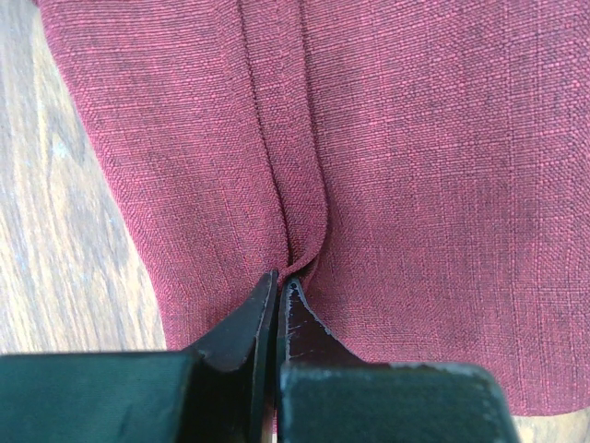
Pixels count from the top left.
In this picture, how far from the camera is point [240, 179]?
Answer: 5.3 in
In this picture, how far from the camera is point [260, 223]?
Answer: 5.5 in
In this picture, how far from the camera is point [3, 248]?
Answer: 7.1 in
